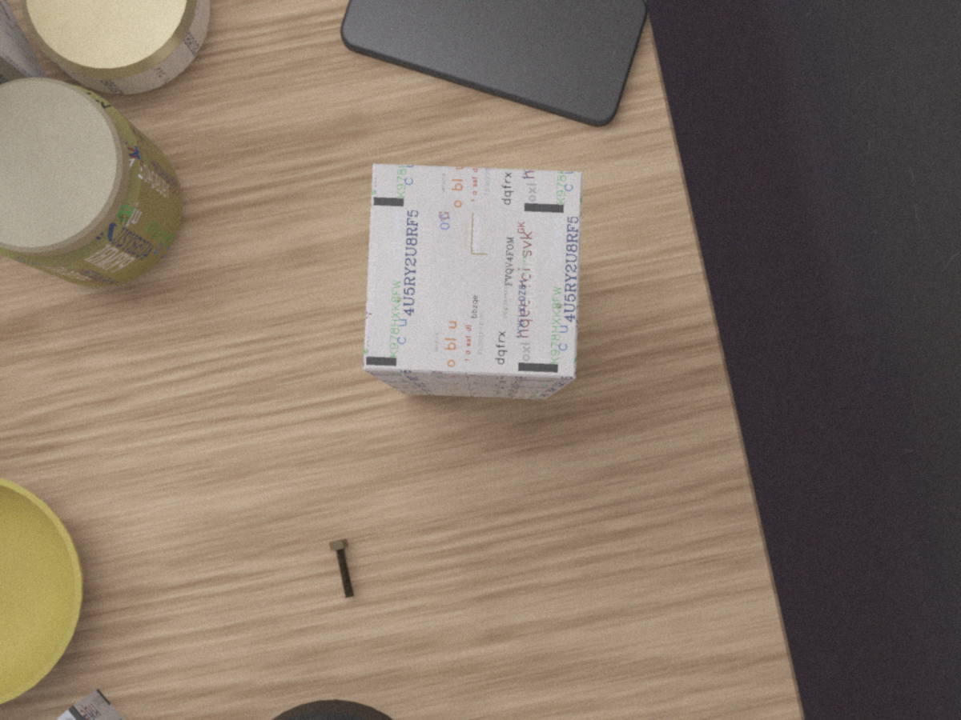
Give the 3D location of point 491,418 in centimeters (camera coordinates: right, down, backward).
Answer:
(0.5, 2.9, -61.3)

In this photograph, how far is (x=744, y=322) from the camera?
914 millimetres

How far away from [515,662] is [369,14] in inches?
12.86

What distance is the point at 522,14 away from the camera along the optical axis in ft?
2.028

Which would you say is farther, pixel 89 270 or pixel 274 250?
pixel 274 250

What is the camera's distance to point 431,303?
0.410 metres

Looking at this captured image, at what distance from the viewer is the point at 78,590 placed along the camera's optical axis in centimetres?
57.7

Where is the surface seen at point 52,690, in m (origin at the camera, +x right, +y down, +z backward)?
(-0.208, 0.161, -0.605)

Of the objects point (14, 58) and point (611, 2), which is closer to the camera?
point (14, 58)

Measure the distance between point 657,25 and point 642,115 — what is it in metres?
0.409

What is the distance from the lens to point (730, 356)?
3.231 ft

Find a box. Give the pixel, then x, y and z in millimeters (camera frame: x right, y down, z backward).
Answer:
[473, 280], at (-2, -26, -411)

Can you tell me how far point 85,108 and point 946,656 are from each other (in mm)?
484

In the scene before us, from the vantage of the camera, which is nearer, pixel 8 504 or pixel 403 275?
pixel 403 275

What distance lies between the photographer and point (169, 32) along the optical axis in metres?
0.590

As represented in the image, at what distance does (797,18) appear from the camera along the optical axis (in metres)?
0.650

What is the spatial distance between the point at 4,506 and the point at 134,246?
0.146 metres

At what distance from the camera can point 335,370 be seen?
615mm
